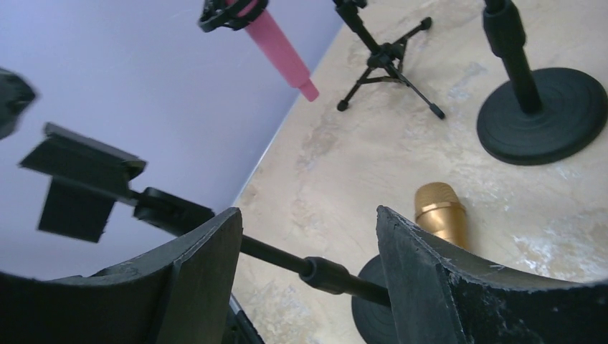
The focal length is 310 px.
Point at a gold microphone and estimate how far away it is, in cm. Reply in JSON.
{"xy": [439, 208], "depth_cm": 29.9}
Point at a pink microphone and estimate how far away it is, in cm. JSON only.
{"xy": [246, 14], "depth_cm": 32.2}
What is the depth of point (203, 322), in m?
0.094
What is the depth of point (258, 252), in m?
0.209
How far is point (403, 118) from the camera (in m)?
0.444
